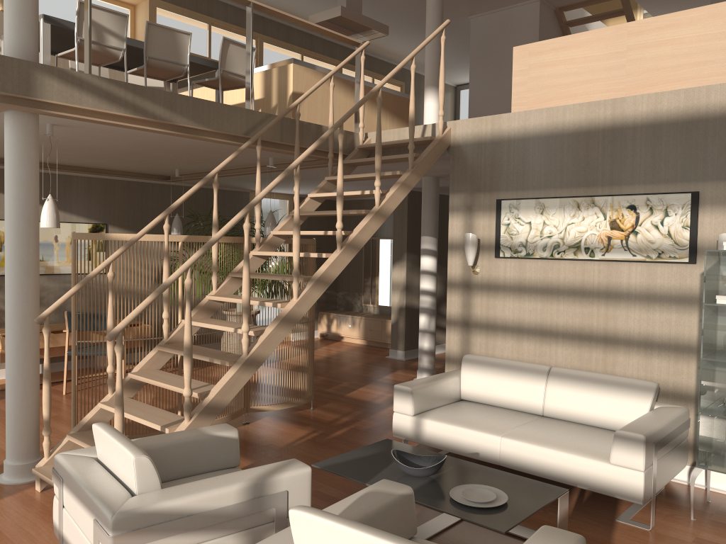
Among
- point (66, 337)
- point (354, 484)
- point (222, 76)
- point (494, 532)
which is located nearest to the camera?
point (494, 532)

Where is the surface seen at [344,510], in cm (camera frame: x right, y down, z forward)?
(-7, 91, 239)

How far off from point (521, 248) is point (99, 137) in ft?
12.1

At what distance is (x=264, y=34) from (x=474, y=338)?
6492 millimetres

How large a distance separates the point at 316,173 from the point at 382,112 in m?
1.47

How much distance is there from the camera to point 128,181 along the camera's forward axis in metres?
8.12

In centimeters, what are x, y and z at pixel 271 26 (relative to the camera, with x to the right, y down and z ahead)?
(-142, -382, 977)

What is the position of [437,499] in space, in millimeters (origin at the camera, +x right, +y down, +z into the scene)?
(381, 1160, 3201)

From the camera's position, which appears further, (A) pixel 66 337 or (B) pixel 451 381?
(A) pixel 66 337

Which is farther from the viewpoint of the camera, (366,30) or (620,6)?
(620,6)

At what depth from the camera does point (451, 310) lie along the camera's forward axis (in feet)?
18.3

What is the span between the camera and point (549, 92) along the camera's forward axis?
5.14 m

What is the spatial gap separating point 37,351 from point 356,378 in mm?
3992

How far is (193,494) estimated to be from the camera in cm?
252

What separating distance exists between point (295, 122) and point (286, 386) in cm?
298

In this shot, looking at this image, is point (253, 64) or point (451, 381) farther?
point (253, 64)

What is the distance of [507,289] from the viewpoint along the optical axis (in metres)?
5.21

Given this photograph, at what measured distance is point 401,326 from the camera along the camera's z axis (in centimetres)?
883

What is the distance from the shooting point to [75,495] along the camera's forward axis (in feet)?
8.79

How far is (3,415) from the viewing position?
5.65 meters

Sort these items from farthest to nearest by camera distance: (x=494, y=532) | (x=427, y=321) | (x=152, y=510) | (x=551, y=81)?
(x=427, y=321) > (x=551, y=81) > (x=494, y=532) > (x=152, y=510)

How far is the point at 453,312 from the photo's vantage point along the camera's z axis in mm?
5561

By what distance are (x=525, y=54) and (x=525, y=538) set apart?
3.80 m
